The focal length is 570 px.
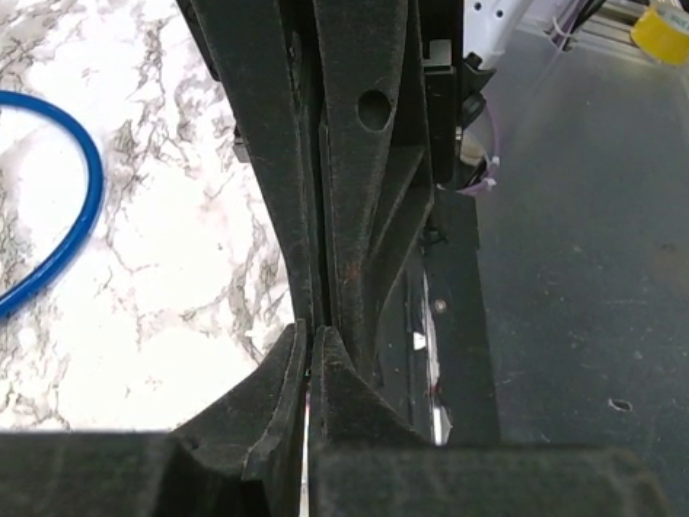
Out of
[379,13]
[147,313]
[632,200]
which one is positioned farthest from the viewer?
[632,200]

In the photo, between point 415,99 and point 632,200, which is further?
point 632,200

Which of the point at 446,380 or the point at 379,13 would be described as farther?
the point at 446,380

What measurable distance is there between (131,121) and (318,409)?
0.505 metres

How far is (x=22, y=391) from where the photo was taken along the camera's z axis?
39.3 cm

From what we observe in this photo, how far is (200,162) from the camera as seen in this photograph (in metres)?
0.531

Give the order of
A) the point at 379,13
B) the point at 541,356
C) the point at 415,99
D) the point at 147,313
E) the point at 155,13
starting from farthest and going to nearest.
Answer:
the point at 155,13, the point at 541,356, the point at 147,313, the point at 415,99, the point at 379,13

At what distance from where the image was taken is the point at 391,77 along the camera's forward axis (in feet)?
0.427

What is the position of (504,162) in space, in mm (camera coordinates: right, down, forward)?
(183, -110, 658)

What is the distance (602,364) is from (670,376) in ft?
0.274

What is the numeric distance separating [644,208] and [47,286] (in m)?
0.652

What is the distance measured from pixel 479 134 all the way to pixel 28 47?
0.478m

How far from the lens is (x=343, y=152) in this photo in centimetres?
13.9

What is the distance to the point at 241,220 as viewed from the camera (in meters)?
0.515

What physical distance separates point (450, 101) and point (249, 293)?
1.123ft

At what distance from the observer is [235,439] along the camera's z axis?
0.253 feet

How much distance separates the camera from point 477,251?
22.85 inches

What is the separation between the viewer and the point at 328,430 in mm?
80

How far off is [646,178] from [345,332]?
69.7cm

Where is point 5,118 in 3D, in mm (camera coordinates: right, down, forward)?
(-297, -122, 492)

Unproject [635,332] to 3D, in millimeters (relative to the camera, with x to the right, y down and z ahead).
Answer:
(303, 77, 593)

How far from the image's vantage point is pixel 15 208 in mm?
455

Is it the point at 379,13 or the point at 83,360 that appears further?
the point at 83,360
